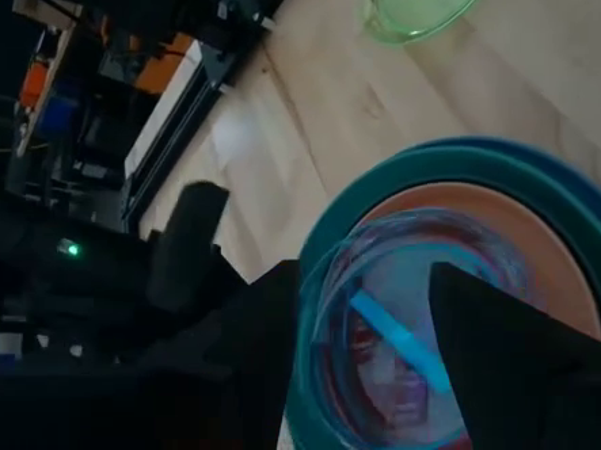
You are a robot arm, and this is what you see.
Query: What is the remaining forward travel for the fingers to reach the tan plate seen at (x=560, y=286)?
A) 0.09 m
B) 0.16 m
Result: A) 0.09 m
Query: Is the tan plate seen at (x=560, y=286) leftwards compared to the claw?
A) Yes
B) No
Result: B) No
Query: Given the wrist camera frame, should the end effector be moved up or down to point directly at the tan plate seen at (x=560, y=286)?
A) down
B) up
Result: A) down
